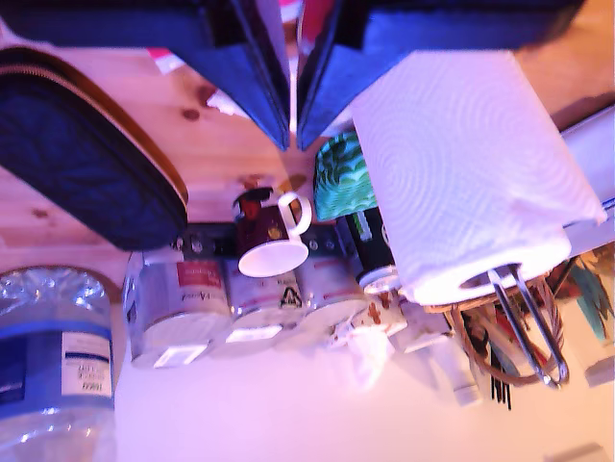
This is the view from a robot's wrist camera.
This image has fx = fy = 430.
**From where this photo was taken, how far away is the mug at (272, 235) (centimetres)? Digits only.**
47

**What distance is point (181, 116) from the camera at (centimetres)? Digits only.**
38

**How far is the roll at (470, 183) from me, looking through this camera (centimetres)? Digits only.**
22

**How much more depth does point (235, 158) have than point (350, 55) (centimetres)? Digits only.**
37

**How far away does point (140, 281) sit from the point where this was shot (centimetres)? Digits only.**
51

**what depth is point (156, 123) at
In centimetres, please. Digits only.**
38

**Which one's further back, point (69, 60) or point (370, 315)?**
point (370, 315)

